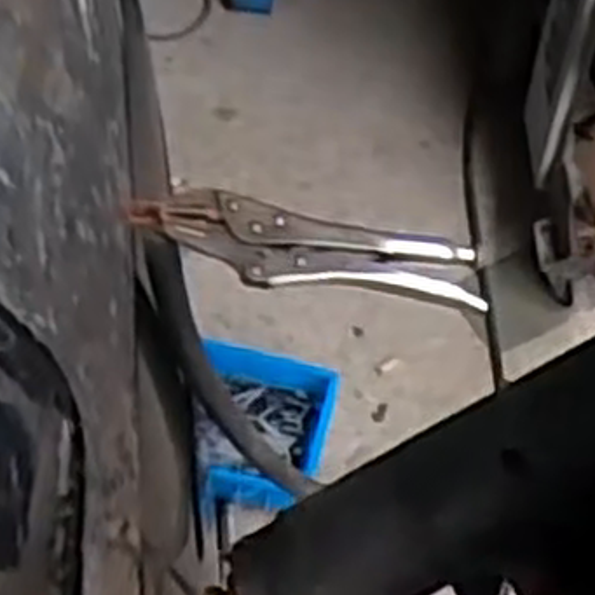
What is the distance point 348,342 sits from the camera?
155.9cm

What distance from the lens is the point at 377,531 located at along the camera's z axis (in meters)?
0.341

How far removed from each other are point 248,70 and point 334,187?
0.833 ft

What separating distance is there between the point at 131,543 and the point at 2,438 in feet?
0.345

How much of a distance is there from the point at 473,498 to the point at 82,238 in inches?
13.50

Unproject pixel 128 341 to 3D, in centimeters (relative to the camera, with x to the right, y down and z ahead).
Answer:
(-9.0, 2.3, 66.5)

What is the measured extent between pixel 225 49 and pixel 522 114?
0.465 m

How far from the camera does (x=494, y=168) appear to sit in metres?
1.729

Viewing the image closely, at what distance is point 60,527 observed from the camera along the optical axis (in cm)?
55.6

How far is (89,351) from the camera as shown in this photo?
61.3cm

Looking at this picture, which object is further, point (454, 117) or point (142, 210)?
point (454, 117)

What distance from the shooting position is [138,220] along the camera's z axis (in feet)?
2.404

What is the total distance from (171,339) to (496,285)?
2.976 ft

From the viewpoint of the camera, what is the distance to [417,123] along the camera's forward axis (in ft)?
6.010

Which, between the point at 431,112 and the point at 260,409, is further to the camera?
the point at 431,112

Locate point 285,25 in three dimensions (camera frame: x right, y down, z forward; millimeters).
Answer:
(-19, -424, 1914)

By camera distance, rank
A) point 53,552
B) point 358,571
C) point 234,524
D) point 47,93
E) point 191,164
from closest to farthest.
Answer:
1. point 358,571
2. point 53,552
3. point 47,93
4. point 234,524
5. point 191,164

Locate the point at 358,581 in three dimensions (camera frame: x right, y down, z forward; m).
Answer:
(0.017, 0.078, 0.343)

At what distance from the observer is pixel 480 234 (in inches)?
67.76

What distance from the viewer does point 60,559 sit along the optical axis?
0.548 m

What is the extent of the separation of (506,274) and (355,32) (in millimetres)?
499

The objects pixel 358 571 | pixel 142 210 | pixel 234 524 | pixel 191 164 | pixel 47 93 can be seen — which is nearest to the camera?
pixel 358 571

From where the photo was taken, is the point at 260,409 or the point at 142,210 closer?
the point at 142,210
